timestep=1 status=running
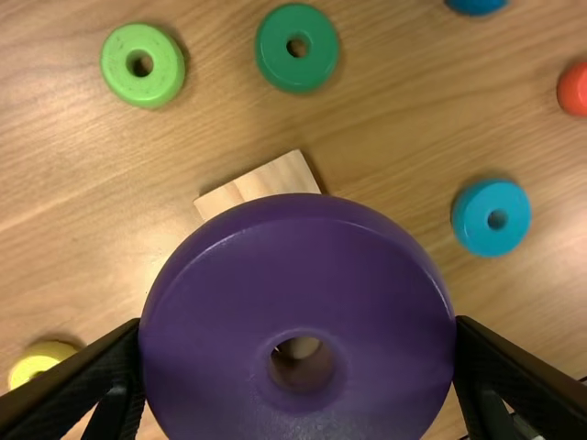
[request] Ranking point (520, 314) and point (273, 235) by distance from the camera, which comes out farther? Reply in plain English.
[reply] The farther one is point (520, 314).
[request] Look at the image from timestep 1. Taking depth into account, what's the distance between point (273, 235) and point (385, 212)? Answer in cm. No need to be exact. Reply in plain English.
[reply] The distance is about 23 cm.
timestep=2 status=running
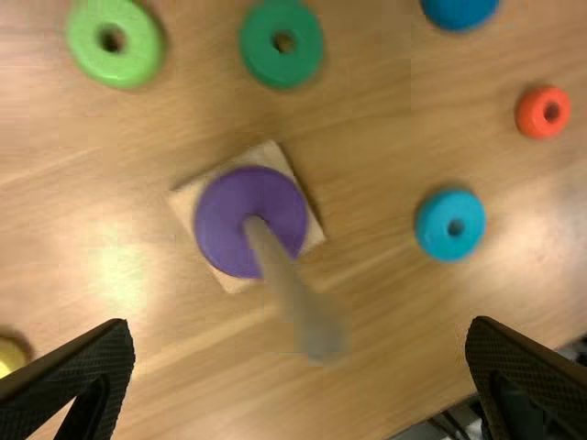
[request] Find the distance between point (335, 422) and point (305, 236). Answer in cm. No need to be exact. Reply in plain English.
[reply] The distance is about 20 cm.
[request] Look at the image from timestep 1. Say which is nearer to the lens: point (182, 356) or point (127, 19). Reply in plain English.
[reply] Point (182, 356) is nearer.
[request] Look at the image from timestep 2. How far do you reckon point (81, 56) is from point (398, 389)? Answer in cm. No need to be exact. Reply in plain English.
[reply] It comes to 37 cm.
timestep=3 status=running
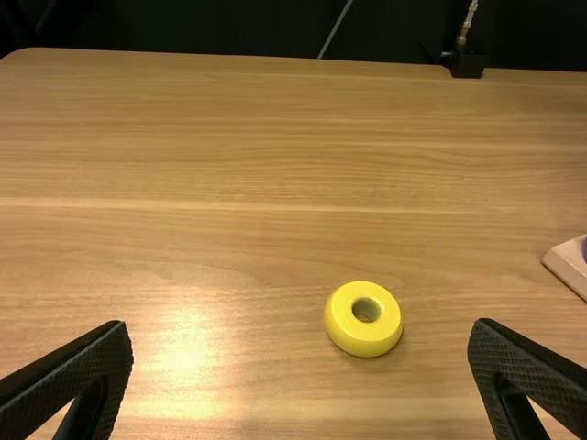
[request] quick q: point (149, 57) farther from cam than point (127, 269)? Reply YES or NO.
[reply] YES
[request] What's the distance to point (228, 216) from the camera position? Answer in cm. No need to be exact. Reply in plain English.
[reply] 30 cm or so.
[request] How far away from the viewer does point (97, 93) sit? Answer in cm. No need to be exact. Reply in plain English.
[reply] It's roughly 45 cm from the lens.
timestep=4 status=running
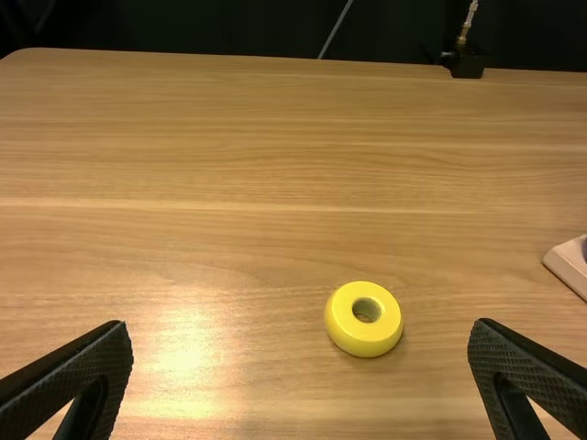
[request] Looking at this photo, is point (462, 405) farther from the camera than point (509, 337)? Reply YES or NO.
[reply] YES
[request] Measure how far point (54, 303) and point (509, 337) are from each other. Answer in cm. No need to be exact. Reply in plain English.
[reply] My estimate is 26 cm.
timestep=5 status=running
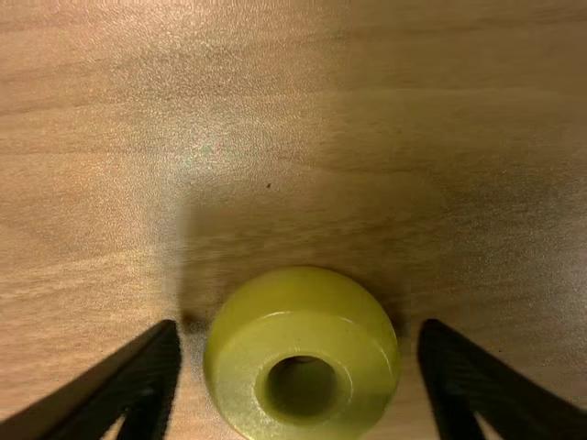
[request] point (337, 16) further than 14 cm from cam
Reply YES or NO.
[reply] NO
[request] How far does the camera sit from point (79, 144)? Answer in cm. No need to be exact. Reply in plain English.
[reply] The depth is 8 cm.
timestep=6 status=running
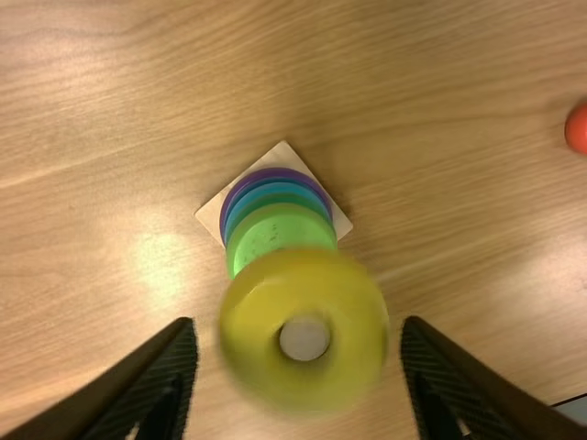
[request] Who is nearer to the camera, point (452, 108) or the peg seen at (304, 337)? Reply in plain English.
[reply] The peg seen at (304, 337) is nearer the lens.
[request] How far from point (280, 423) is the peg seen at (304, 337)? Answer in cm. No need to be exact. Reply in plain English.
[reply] Estimated: 27 cm.
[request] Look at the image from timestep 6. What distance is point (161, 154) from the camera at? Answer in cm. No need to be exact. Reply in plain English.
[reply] 26 cm.
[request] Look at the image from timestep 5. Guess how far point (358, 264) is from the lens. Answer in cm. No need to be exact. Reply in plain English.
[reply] Around 9 cm.
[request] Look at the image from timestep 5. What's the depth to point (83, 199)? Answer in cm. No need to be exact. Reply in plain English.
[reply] Close to 9 cm.
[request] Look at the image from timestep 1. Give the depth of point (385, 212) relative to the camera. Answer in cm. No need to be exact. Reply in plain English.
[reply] 29 cm, roughly.
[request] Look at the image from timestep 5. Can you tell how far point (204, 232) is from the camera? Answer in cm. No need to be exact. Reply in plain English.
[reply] Estimated at 9 cm.
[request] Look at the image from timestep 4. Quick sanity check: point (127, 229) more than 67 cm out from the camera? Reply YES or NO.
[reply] NO
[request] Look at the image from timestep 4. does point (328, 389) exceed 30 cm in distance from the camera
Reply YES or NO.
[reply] NO
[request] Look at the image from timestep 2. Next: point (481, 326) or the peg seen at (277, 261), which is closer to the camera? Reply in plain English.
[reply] point (481, 326)
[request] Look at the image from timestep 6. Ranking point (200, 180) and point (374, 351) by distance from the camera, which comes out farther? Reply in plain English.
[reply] It would be point (200, 180).
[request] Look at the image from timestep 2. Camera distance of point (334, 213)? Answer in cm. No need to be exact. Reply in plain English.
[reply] I'd say 29 cm.
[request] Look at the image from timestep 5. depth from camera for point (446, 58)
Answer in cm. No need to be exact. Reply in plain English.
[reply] I'd estimate 8 cm.
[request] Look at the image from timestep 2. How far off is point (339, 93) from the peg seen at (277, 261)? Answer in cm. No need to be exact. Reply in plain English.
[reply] Estimated: 16 cm.
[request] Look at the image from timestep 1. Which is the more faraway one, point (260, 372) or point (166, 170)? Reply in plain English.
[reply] Point (166, 170), by depth.
